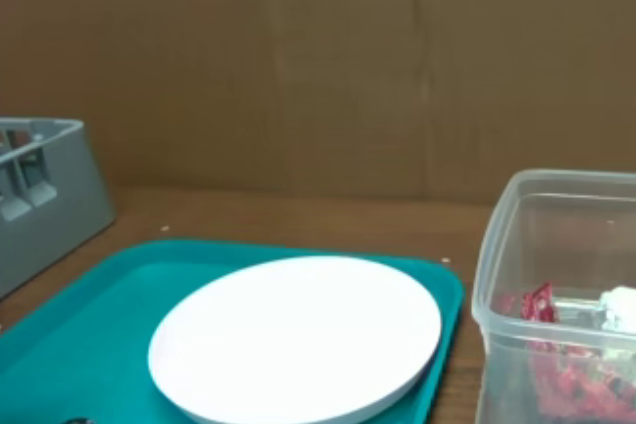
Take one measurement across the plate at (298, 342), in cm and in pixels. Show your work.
Actual size ≈ 18.0 cm
Edges: (149, 369), (441, 327)
Size in pixels = √((441 - 149)² + (369 - 327)²) = 295 px
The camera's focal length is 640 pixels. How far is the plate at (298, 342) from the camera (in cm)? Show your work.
Distance from the camera = focal length · actual size / size in pixels = 640 · 18.0 / 295 = 39.1 cm
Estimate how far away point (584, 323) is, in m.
0.398
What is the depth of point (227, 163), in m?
0.696
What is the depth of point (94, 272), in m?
0.508
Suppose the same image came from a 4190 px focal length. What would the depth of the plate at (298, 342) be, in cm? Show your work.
Distance from the camera = focal length · actual size / size in pixels = 4190 · 18.0 / 295 = 255.7 cm
